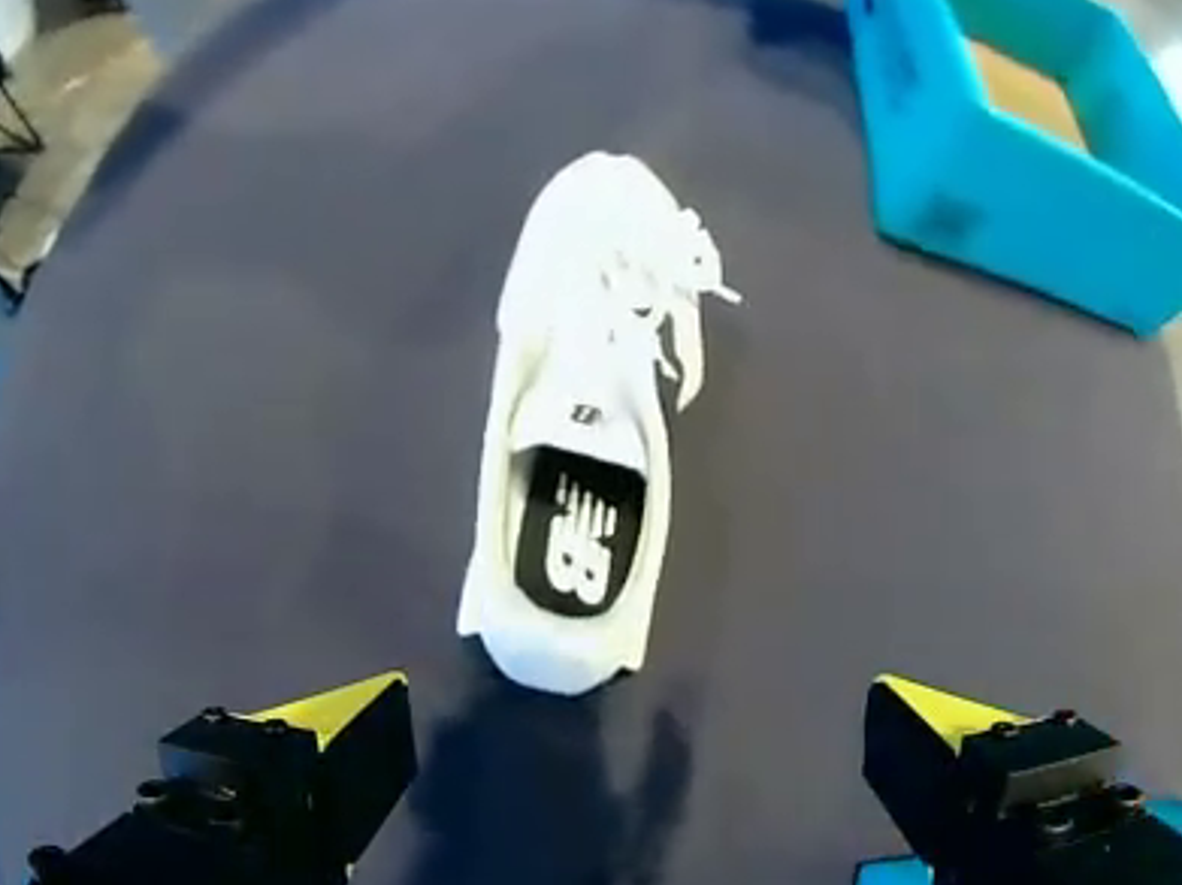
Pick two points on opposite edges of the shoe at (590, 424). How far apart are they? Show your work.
Real size ≈ 7.4 cm
Endpoints: (490, 399), (669, 445)
Size in the image = √((669 - 490)² + (445 - 399)²) = 185 px
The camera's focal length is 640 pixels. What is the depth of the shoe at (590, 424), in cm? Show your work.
Depth = focal length · real size / size in the image = 640 · 7.4 / 185 = 25.6 cm
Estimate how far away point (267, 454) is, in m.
0.311
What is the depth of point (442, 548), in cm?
31.2
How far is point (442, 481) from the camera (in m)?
0.322
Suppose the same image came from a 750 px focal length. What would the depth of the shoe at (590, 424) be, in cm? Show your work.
Depth = focal length · real size / size in the image = 750 · 7.4 / 185 = 30.0 cm
